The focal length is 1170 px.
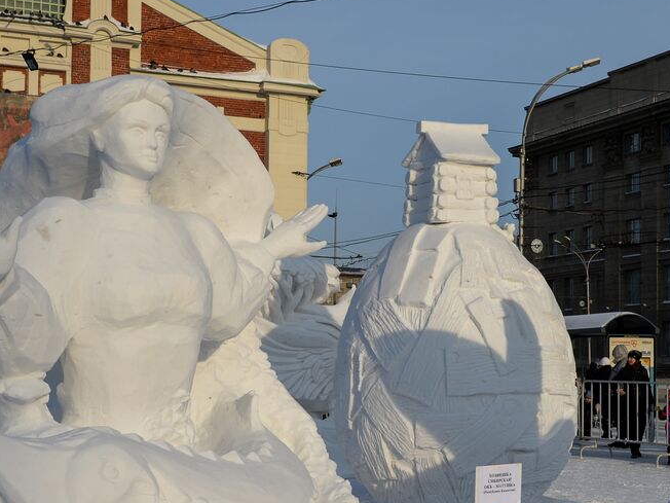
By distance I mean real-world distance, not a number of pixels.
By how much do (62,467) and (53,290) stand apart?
0.84 meters

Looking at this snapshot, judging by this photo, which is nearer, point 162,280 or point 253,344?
point 162,280

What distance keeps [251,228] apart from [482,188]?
5364 millimetres

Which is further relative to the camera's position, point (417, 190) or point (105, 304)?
point (417, 190)

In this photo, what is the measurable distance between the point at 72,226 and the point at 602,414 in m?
12.8

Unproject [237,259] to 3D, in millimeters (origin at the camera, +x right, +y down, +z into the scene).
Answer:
(-409, 36, 4948)

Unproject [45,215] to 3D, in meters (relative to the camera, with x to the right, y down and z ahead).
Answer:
(-1.08, -0.13, 4.42)

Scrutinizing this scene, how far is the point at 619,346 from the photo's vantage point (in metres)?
20.9

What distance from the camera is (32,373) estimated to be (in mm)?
4197

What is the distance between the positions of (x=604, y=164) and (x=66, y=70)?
72.2ft

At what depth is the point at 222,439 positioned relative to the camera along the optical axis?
4968 millimetres

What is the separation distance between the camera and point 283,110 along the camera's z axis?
93.7 feet

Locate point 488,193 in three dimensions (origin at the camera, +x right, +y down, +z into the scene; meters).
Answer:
(1.37, -0.51, 10.37)

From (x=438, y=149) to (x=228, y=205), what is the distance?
17.5 feet

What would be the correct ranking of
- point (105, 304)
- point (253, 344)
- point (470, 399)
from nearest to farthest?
point (105, 304)
point (253, 344)
point (470, 399)

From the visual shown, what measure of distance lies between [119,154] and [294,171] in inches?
936

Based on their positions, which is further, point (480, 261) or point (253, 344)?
point (480, 261)

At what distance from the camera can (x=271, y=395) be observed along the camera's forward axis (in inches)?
205

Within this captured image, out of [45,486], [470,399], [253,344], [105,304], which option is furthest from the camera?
[470,399]

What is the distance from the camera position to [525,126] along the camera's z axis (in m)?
18.7

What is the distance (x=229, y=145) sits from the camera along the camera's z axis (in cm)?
521

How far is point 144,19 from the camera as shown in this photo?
2780 centimetres

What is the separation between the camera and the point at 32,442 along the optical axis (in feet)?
12.3
